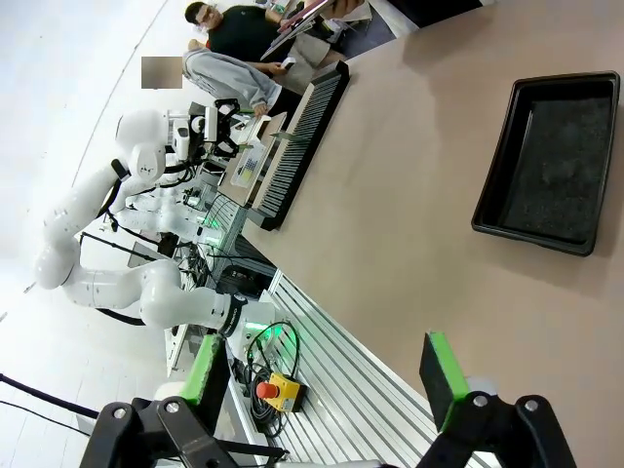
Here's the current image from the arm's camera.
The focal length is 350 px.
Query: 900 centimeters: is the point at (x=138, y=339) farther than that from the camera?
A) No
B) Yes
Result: A
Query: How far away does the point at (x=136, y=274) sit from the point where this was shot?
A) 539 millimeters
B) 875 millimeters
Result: B
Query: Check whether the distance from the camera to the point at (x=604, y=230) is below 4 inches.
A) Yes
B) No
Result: B
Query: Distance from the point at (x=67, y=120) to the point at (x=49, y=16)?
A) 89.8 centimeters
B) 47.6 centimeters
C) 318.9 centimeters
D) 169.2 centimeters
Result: D
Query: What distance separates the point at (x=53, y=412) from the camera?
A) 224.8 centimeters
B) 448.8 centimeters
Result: A
